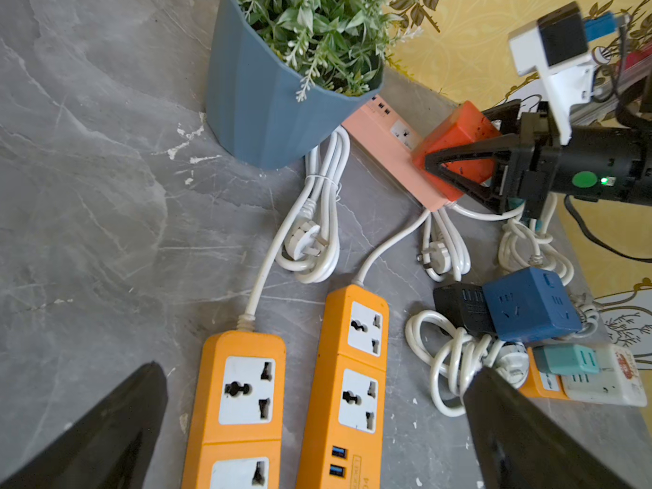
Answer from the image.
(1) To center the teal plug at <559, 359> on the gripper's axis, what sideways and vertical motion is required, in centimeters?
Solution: Right: 27.4 cm; down: 21.4 cm
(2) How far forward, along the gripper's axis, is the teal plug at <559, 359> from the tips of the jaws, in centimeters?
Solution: 17.7 cm
